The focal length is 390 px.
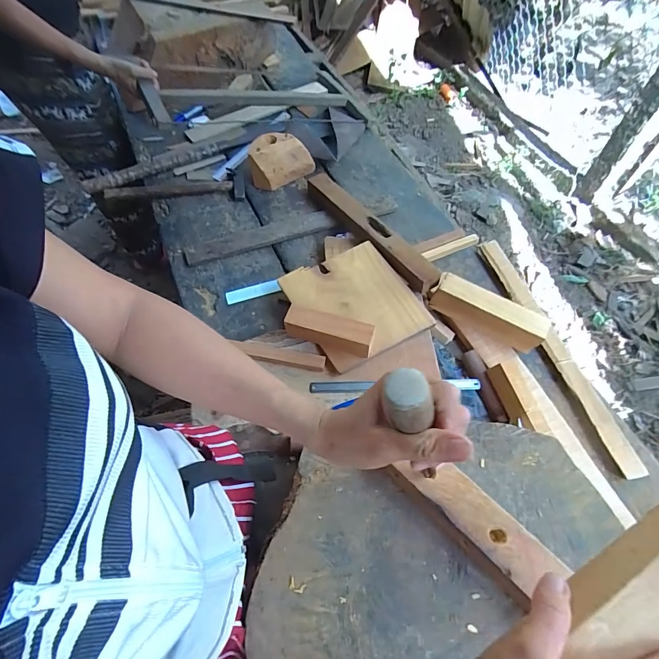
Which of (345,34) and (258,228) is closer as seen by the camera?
(258,228)

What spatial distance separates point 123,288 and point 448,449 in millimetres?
289

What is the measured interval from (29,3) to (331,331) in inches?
37.00

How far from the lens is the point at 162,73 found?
40.49 inches

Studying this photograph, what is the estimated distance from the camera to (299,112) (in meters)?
1.06

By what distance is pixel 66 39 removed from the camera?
31.60 inches

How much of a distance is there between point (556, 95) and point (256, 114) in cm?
190.6

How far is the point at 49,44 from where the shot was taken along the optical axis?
788 millimetres

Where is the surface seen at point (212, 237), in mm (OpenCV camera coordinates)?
(-267, -211, 884)

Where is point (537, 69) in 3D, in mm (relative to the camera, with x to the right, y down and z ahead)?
(1104, -1383, 2059)

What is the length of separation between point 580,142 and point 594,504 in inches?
84.49

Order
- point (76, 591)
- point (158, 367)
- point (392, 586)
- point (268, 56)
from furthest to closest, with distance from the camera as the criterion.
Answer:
point (268, 56), point (392, 586), point (158, 367), point (76, 591)

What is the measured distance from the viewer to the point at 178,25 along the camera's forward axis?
1077 millimetres

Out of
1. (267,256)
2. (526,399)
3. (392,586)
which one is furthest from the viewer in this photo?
(267,256)

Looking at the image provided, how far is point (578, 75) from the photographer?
2021 mm

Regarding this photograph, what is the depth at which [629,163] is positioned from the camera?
5.138ft

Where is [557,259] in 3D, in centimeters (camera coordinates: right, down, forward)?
(93.5, -28.6, 158.5)

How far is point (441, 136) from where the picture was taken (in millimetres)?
1909

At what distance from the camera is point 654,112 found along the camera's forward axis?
1.32 metres

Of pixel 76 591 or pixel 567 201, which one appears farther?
pixel 567 201

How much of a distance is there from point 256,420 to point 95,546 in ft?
0.52

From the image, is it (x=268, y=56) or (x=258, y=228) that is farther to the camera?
(x=268, y=56)

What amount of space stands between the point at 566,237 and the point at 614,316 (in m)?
0.39
